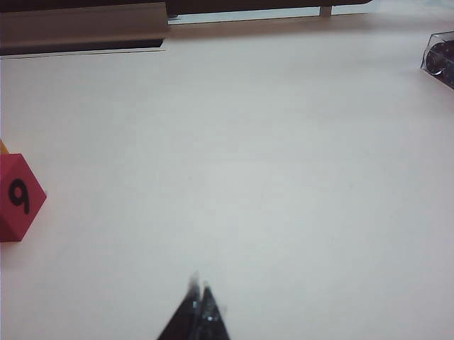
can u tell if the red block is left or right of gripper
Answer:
In this image, the red block sits on the gripper's left.
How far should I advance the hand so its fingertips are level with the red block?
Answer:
To be level with the red block, the gripper must still advance 15.0 cm.
